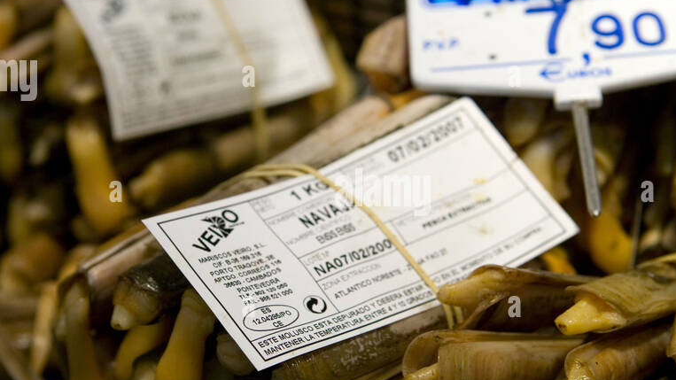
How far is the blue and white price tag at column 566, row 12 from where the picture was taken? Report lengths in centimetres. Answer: 46.0
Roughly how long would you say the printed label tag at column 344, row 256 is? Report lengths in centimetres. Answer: 9.5
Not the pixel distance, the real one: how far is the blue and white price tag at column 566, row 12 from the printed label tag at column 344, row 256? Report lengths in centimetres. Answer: 10.8
